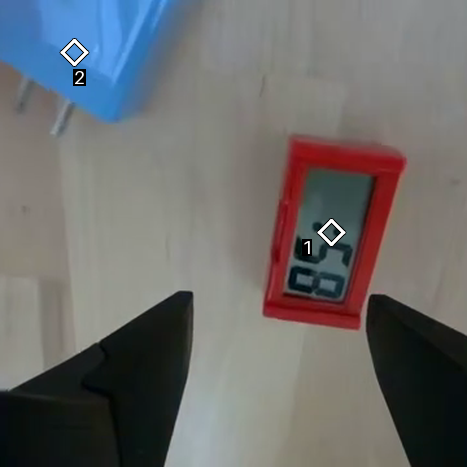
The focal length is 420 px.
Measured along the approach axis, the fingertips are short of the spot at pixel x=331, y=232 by 0.03 metres.
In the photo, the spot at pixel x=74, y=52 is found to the left of the gripper.
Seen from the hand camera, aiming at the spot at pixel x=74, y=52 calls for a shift up.
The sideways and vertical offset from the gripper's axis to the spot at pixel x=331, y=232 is 0.02 metres right and 0.01 metres up.
